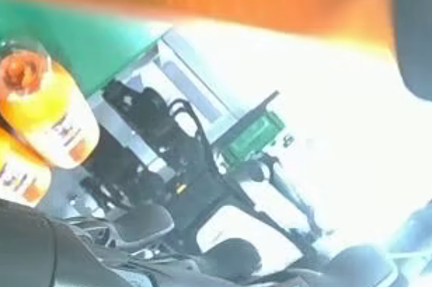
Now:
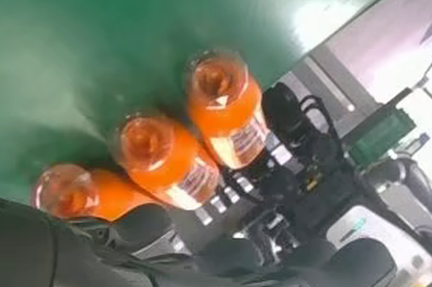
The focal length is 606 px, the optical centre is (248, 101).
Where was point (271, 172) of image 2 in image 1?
[139, 178]
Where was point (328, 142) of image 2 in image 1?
[197, 145]
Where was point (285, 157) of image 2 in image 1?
[157, 163]
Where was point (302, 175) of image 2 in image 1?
[173, 181]
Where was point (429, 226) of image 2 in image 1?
[298, 223]
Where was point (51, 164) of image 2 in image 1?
out of view
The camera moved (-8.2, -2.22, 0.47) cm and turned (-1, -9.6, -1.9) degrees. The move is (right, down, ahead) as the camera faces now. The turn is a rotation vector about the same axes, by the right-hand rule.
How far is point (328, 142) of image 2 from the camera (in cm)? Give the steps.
Same point in image 1: (197, 145)
Lens distortion: small
Corrected for the turn = (197, 145) rotated by (1, 9.6, 1.9) degrees = (298, 134)
Disparity in x = 298 - 328 = -30 px
Pixels from centre = 298 - 248 = 50 px
Depth = (focal length * move right - pixels from centre * move ahead) / disparity = (606 * (-8.2) - 50 * 0.47) / (-30) = (-4969.2 - 23.5) / (-30) = -4992.7 / (-30) = 166.4 cm
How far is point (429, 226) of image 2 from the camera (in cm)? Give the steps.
Same point in image 1: (298, 223)
Lens distortion: small
Corrected for the turn = (298, 223) rotated by (1, 9.6, 1.9) degrees = (398, 219)
Disparity in x = 398 - 429 = -31 px
Pixels from centre = 398 - 248 = 150 px
Depth = (focal length * move right - pixels from centre * move ahead) / disparity = (606 * (-8.2) - 150 * 0.47) / (-31) = (-4969.2 - 70.5) / (-31) = -5039.7 / (-31) = 162.6 cm
